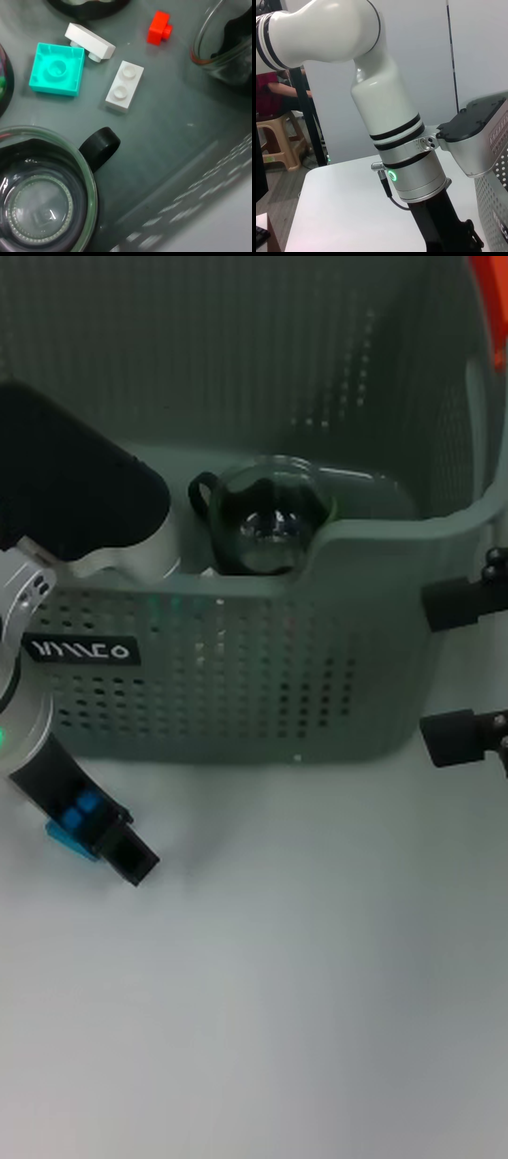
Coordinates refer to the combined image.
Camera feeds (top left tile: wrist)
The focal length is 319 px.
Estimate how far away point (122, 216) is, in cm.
19.3
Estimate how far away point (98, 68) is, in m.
0.222
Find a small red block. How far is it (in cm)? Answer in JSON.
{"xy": [158, 27], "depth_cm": 21.4}
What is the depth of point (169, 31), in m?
0.216
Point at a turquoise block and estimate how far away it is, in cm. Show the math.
Location: (57, 70)
Edges: (32, 65), (82, 72)
Size in the image = √((82 - 32)² + (72 - 65)²) = 50 px
Actual size ≈ 3.2 cm
Distance from the camera = focal length · actual size / size in the image = 319 · 3.2 / 50 = 20.4 cm
